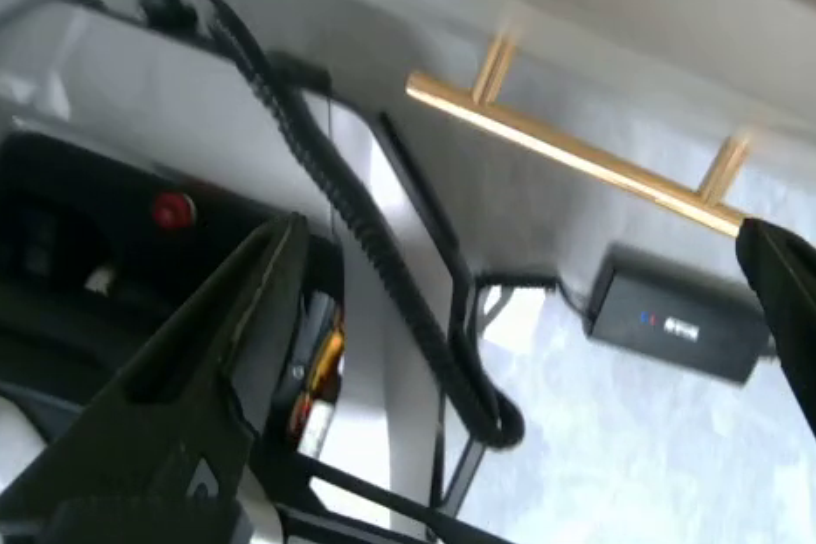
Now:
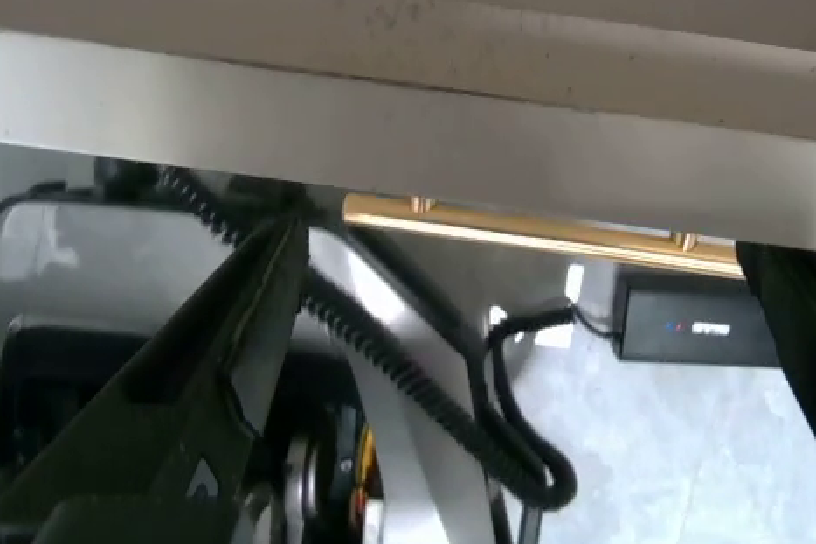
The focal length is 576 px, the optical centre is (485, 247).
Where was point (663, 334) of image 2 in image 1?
[635, 323]
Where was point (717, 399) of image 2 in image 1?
[667, 402]
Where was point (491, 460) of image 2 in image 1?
[454, 383]
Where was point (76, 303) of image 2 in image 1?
[83, 122]
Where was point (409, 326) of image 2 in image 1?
[410, 230]
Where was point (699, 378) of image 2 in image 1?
[656, 378]
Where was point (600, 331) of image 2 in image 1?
[575, 306]
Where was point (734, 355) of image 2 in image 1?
[697, 360]
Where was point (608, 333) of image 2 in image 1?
[583, 310]
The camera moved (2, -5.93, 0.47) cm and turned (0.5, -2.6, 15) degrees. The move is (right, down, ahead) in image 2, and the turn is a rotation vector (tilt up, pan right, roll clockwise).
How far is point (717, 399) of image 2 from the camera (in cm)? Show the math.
Same point in image 1: (667, 402)
Lens distortion: small
Corrected for the turn = (667, 402) rotated by (-0.5, 2.6, -15) degrees = (732, 353)
Parallax in y = 353 - 399 = -46 px
Pixels from centre = 353 - 247 = 106 px
Depth = (focal length * move down - pixels from centre * move ahead) / parallax = (576 * (-5.93) - 106 * 0.47) / (-46) = (-3415.68 - 49.82) / (-46) = -3465.5 / (-46) = 75.3 cm
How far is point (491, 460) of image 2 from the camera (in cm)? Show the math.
Same point in image 1: (454, 383)
Lens distortion: small
Corrected for the turn = (454, 383) rotated by (-0.5, 2.6, -15) degrees = (517, 388)
Parallax in y = 388 - 460 = -72 px
Pixels from centre = 388 - 247 = 141 px
Depth = (focal length * move down - pixels from centre * move ahead) / parallax = (576 * (-5.93) - 141 * 0.47) / (-72) = (-3415.68 - 66.27) / (-72) = -3481.95 / (-72) = 48.4 cm
